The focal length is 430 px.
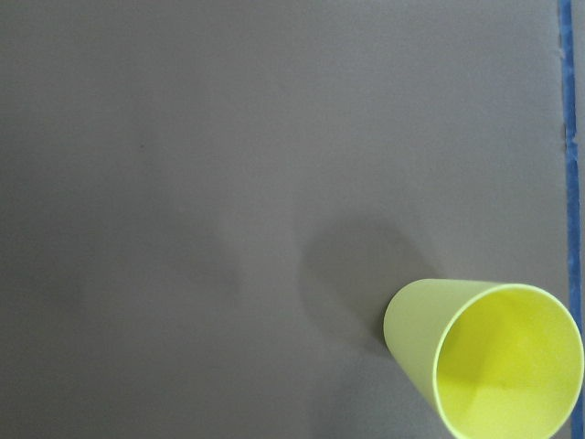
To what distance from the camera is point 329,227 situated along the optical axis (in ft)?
0.841

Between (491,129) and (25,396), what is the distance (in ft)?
1.038

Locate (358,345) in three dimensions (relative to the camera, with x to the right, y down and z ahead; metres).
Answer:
(0.040, 0.076, 0.261)

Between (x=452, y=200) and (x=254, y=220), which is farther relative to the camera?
(x=452, y=200)

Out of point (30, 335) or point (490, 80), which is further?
point (490, 80)

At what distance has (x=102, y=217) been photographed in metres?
0.233

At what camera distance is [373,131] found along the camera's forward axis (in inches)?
10.24

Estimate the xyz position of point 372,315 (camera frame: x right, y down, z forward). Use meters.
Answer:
(0.049, 0.057, 0.262)

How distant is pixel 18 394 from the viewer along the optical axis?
0.227m

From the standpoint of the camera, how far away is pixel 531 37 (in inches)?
10.96

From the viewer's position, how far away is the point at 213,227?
0.244 m

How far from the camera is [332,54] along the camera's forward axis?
0.836 ft

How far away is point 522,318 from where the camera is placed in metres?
0.219

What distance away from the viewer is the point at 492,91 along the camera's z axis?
10.79 inches

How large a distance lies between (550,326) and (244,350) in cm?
16.1

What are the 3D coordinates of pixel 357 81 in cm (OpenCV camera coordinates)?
(3.9, -8.5, 25.8)

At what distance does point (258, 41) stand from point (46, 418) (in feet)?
0.790

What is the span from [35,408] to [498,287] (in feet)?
0.802

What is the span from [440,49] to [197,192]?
17.5 centimetres

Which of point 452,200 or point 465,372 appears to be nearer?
point 465,372

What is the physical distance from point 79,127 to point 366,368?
0.217 m
